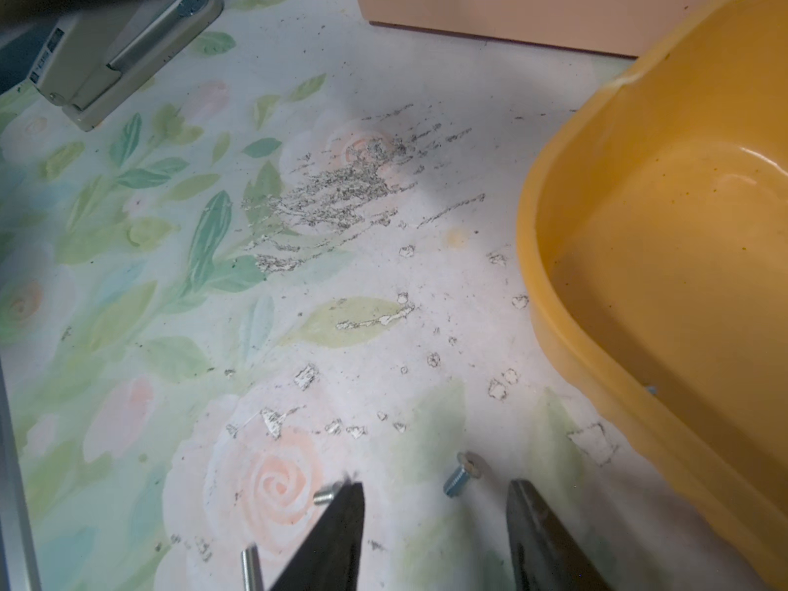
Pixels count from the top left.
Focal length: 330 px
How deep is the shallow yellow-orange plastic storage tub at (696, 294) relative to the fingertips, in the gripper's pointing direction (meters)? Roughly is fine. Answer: 0.07 m.
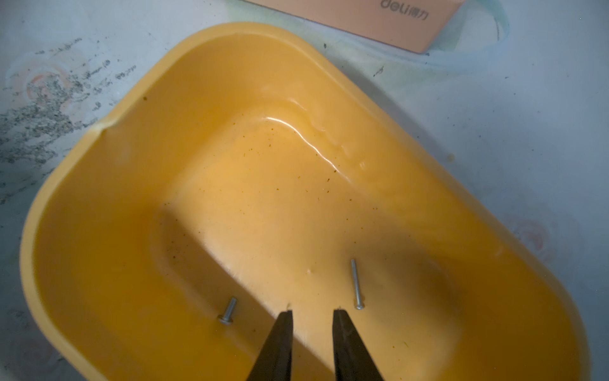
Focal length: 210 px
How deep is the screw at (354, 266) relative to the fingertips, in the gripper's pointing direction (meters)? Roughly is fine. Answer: 0.06 m.
